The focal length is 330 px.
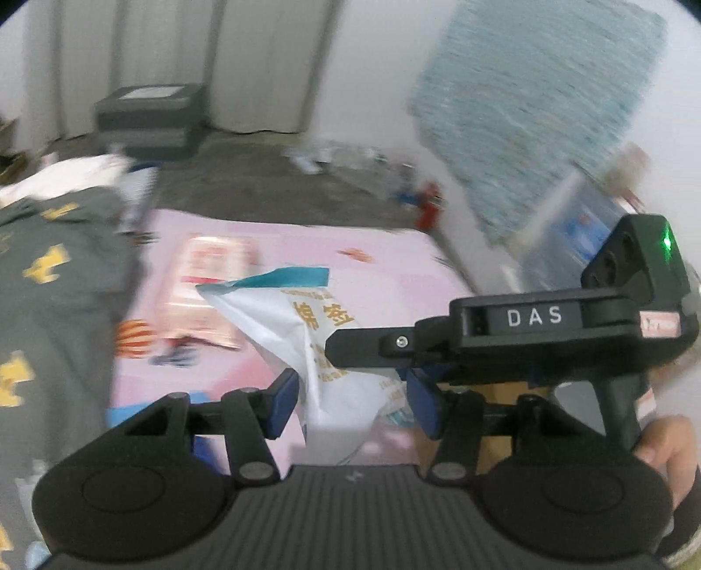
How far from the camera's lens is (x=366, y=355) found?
5.86 inches

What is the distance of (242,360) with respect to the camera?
1.325 feet

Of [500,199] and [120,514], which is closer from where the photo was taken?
[120,514]

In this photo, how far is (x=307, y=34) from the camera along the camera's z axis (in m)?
1.501

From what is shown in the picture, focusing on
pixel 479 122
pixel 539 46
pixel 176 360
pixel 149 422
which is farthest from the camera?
pixel 479 122

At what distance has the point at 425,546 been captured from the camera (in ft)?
0.131

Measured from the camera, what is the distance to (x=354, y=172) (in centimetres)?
173.2

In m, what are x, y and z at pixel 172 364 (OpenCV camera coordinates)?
(-0.227, 0.083, 0.365)

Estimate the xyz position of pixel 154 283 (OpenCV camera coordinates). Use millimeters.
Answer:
(-293, -21, 423)

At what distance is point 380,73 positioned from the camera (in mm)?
1599

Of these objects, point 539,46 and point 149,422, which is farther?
point 539,46

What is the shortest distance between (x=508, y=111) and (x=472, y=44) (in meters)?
0.499

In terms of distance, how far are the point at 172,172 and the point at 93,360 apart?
153.4 cm

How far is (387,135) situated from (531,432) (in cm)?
213.6

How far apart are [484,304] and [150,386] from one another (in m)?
0.389

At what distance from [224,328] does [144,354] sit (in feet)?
0.383

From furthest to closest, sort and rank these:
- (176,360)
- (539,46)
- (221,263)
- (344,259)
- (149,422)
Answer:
(539,46)
(344,259)
(221,263)
(176,360)
(149,422)

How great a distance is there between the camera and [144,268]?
1.418 ft

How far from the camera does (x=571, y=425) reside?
0.230 ft

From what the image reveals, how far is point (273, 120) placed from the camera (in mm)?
1925

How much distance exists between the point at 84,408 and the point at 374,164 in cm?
177.7

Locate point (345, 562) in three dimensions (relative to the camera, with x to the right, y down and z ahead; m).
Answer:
(-0.001, 0.039, 0.037)

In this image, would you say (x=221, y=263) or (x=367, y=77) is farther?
(x=367, y=77)
